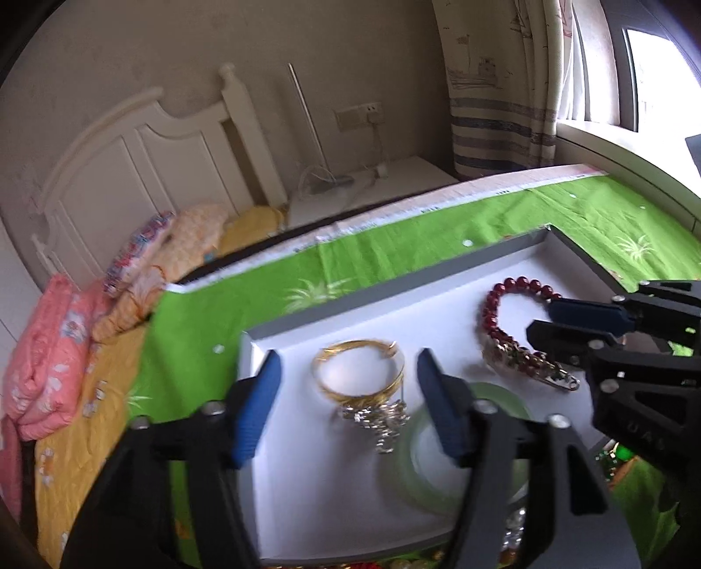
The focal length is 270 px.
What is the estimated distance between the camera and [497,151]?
61.3 cm

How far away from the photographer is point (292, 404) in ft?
0.577

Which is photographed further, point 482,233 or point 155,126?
point 155,126

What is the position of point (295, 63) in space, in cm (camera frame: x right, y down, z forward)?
(-18.1, -75.8, 66.5)

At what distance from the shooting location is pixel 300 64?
67.0 cm

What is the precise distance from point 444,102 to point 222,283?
39.63 inches

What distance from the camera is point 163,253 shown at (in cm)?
66.8

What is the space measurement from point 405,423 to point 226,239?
0.823 m

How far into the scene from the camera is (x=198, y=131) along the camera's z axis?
720 mm

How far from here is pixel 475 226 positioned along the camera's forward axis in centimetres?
27.8

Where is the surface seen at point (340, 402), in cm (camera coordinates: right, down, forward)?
(-0.6, 7.3, 16.1)

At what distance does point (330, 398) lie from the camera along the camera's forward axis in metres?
0.171

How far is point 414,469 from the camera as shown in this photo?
0.111 meters

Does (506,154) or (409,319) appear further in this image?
(506,154)

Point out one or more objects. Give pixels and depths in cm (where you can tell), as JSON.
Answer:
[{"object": "gold bangle", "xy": [359, 372]}, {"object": "pale green jade bangle", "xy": [418, 476]}, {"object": "small silver ornament", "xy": [381, 418], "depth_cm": 14.3}]

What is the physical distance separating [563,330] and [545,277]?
0.116 m

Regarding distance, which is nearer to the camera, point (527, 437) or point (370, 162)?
point (527, 437)

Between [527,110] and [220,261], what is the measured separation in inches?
30.25
